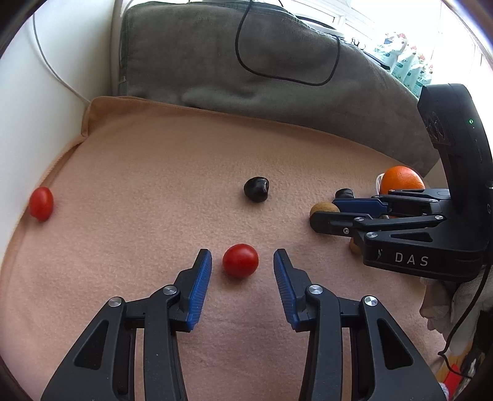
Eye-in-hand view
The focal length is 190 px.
Hey, which is nearer the camera, the red cherry tomato near (240, 259) or the grey blanket near (178, 57)?
the red cherry tomato
Does the red cherry tomato near (240, 259) have a width larger than 1 centimetre?
yes
